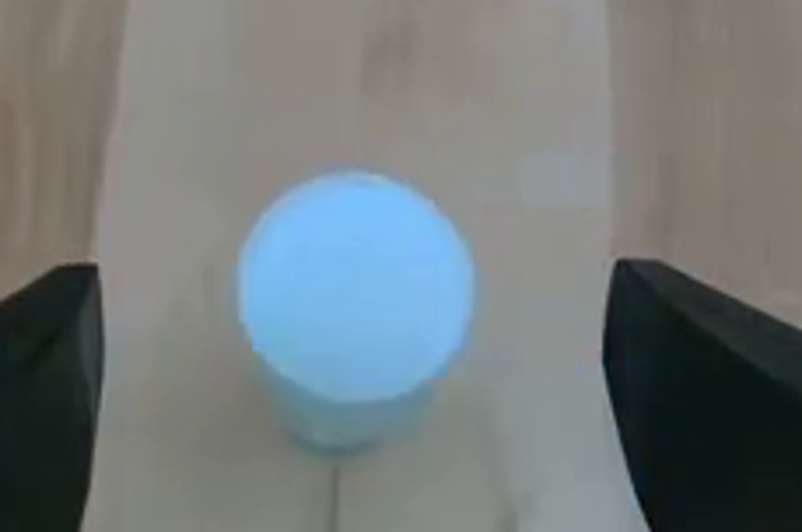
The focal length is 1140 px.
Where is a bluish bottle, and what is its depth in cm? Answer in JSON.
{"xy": [351, 306], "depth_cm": 12.4}
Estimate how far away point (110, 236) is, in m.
0.19
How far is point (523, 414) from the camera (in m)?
0.18
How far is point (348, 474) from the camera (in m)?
0.18
